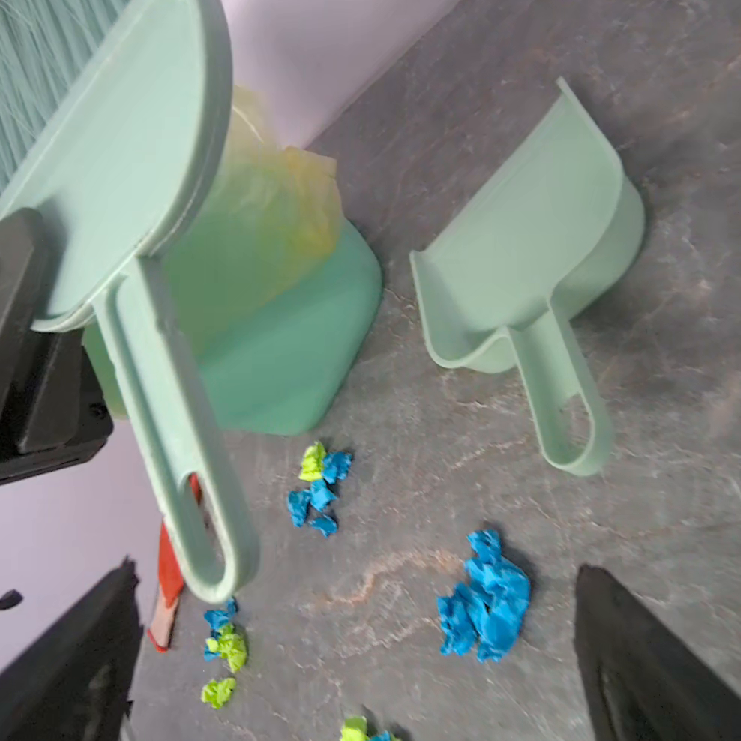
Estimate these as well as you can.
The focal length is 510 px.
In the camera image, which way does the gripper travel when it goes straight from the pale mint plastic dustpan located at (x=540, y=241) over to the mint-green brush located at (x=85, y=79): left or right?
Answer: left
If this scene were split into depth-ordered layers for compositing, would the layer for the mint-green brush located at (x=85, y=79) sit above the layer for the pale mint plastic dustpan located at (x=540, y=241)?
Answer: yes
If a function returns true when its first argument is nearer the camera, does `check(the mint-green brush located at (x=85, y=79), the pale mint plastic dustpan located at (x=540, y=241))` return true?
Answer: yes
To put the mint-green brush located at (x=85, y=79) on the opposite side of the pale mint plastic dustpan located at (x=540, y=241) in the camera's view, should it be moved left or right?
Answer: right
